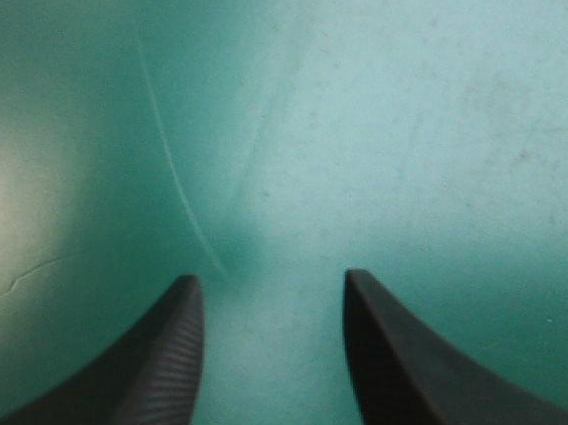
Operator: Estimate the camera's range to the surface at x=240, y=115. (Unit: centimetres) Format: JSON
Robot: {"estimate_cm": 22.2}
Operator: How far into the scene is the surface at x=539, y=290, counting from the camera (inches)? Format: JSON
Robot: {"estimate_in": 9.9}
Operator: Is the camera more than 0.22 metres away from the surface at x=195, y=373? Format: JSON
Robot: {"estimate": false}
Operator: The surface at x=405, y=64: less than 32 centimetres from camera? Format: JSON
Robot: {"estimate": true}
